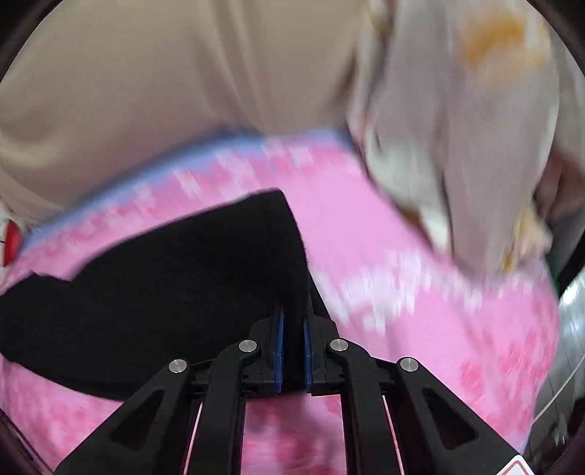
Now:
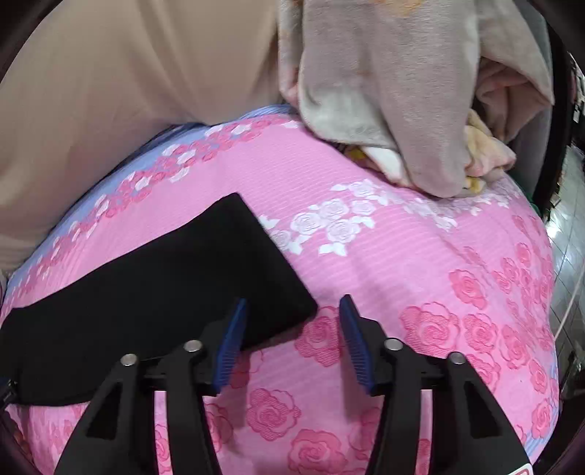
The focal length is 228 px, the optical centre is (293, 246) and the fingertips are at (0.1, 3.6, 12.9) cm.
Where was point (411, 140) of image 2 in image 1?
[464, 213]
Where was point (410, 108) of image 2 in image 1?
[472, 184]
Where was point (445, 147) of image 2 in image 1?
[494, 230]
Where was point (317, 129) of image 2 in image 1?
[378, 180]
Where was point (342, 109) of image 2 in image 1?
[407, 166]
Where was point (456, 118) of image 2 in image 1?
[512, 206]
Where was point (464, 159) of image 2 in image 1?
[506, 242]
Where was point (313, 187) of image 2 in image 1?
[366, 247]
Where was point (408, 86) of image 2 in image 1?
[476, 162]
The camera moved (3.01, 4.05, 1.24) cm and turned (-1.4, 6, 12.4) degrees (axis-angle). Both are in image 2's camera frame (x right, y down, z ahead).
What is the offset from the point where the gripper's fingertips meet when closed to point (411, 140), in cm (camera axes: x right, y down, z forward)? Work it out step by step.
In image 1: (464, 213)
Lens distortion: too large to triangulate
Depth ≈ 22.0 cm
Right of the camera ≈ 13.8 cm
Down from the camera ≈ -12.5 cm
Offset = (right, down, depth) - fingertips = (13.8, -12.5, 22.0) - (0.1, 3.6, 12.9) = (13.7, -16.1, 9.1) cm
Would closing now pinch that exact spot? no
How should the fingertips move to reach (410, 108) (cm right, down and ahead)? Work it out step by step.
In image 1: (472, 184)
Lens distortion: too large to triangulate
Depth ≈ 19.6 cm
Right of the camera ≈ 13.1 cm
Down from the camera ≈ -15.5 cm
Offset = (right, down, depth) - fingertips = (13.1, -15.5, 19.6) - (0.1, 3.6, 12.9) = (13.0, -19.1, 6.7) cm
Would closing now pinch that exact spot? no
